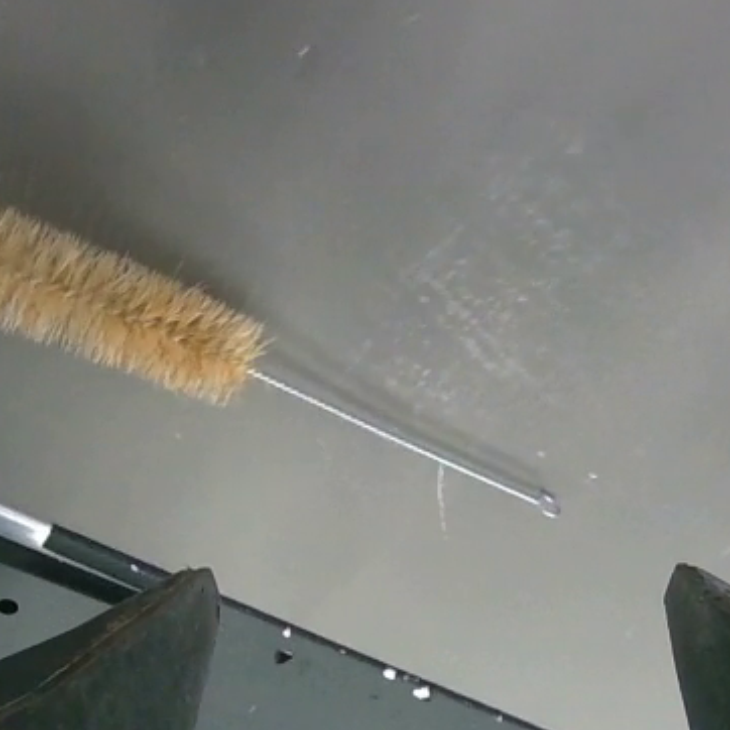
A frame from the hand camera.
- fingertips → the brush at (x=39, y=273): 0.116 metres
